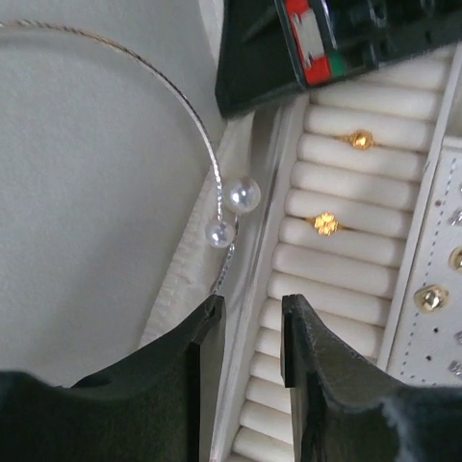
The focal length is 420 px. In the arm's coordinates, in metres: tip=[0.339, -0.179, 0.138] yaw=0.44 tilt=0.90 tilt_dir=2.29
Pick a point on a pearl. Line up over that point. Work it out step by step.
Pearl: pixel (242, 194)
Going straight down, the gripper lands at: (298, 290)
Gap right in the picture ≈ -0.021 m
Gap up in the picture ≈ 0.044 m
Picture right, in the arm's axes = (cos(yaw), sin(yaw)) = (cos(0.44), sin(0.44)) = (0.905, 0.426)
Picture up, in the arm's axes = (-sin(yaw), cos(yaw)) = (-0.426, 0.905)
Move = gap right × picture right + gap up × picture up = -0.021 × (0.905, 0.426) + 0.044 × (-0.426, 0.905) = (-0.038, 0.031) m
New position = tip + move = (0.339, -0.179) + (-0.038, 0.031) = (0.301, -0.148) m
Distance to move = √((-0.038)² + 0.031²) = 0.049 m
Lined up already (within 0.02 m)? 0.049 ≥ 0.02, so no
